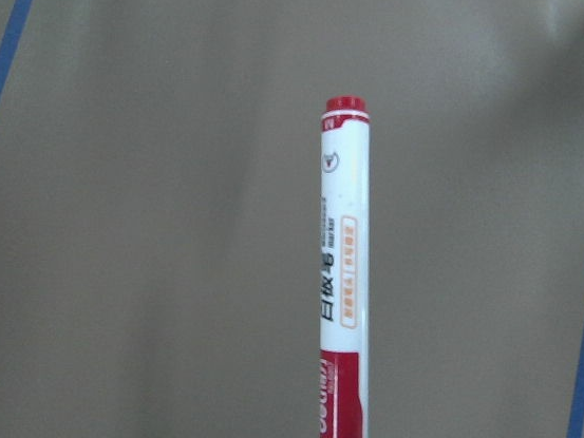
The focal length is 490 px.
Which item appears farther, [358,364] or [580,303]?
[580,303]

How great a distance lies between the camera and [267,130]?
0.310 meters

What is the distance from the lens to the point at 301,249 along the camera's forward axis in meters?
0.303

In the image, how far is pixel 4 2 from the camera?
1.018 feet

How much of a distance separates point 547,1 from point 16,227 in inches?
14.66

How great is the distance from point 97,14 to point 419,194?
23.2 centimetres

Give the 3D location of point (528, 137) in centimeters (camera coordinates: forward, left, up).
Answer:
(31.9, -15.6, 5.4)

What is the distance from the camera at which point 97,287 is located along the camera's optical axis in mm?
294

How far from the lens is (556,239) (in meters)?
0.312

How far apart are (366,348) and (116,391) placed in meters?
0.206

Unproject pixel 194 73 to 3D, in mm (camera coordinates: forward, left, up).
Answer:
(312, 61, 91)

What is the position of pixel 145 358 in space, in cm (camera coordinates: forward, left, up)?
(29.1, 8.6, -8.2)

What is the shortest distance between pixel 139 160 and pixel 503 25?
25.4 centimetres

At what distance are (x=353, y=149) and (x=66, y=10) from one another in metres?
0.261

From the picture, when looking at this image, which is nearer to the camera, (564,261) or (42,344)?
(42,344)

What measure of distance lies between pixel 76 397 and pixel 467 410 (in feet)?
0.767

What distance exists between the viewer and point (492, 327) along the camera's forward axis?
0.303 metres

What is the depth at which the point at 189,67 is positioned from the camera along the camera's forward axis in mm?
312

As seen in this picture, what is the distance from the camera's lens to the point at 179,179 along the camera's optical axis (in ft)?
0.996

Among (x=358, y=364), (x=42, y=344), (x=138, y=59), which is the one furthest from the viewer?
(x=138, y=59)

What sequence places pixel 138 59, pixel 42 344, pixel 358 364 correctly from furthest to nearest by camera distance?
pixel 138 59, pixel 42 344, pixel 358 364

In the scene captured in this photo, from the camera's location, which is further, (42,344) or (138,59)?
(138,59)

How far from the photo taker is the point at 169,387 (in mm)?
290
